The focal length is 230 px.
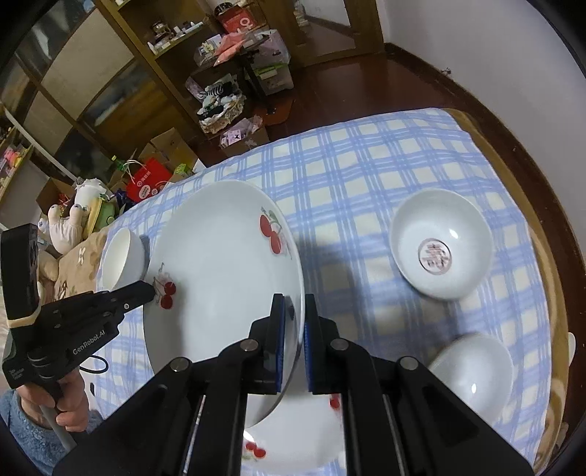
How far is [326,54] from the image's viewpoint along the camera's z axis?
4.364ft

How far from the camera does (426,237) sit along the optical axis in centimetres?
22.3

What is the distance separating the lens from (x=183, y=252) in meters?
0.198

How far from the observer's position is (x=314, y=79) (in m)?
1.297

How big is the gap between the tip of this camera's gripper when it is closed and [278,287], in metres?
0.016

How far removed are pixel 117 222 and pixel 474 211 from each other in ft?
2.458

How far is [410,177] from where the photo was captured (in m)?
0.264

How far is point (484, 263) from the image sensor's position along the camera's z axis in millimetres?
157

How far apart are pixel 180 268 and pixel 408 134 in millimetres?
364

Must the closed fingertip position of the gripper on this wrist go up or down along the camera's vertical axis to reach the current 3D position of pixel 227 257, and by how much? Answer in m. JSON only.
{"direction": "up", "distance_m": 0.025}

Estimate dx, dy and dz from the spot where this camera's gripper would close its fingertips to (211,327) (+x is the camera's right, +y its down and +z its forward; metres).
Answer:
(-0.071, 0.037, 0.048)

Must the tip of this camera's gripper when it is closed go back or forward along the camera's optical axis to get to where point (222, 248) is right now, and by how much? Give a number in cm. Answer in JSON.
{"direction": "forward", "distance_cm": 5.0}

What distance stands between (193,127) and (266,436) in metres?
1.471

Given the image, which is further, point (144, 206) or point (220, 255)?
point (144, 206)

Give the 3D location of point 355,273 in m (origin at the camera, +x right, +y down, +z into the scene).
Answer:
(0.069, 0.034, 0.239)

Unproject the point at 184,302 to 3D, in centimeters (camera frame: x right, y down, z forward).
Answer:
(-10.3, 5.8, 19.4)

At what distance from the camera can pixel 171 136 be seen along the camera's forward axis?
100.7 centimetres

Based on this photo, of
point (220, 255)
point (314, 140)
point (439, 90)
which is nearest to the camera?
point (220, 255)

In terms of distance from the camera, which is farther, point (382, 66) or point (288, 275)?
point (382, 66)

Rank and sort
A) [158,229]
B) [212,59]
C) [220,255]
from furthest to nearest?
[212,59] > [158,229] > [220,255]

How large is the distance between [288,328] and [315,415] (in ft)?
0.492

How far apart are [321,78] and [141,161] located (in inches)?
50.87

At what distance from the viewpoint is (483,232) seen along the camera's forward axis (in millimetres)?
167

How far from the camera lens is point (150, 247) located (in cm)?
37.9

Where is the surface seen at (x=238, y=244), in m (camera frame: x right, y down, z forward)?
(-0.041, 0.001, 0.168)

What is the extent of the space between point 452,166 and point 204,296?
1.156 feet

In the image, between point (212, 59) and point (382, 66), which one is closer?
point (212, 59)
